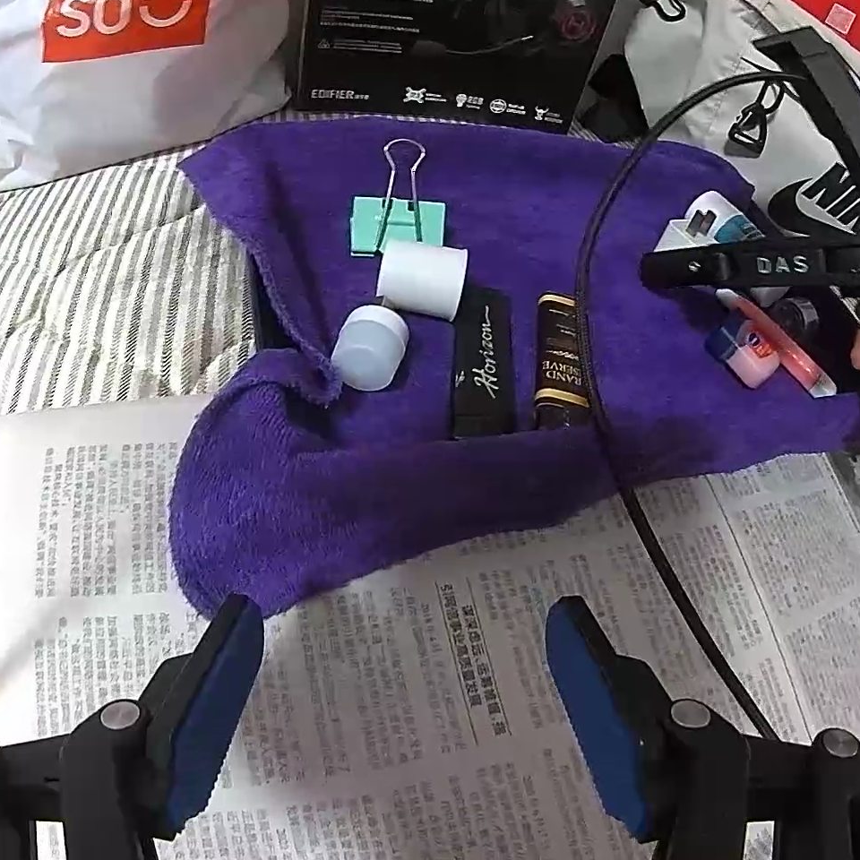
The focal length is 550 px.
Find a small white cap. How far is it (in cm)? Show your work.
Position in the image: (370, 345)
Edges: (354, 388), (386, 308)
Size in pixels = √((386 − 354)² + (388 − 308)²) = 86 px
True size ≈ 2.9 cm
Distance from the camera = focal length × true size ÷ size in pixels = 550 × 2.9 ÷ 86 = 18.5 cm
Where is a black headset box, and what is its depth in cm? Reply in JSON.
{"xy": [475, 18], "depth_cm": 27.3}
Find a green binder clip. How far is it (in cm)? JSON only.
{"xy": [380, 220], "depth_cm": 22.5}
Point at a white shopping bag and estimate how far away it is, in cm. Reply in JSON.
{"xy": [97, 74], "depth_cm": 19.5}
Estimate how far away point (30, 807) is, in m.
0.06
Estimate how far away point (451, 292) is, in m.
0.20
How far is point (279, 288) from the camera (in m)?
0.18
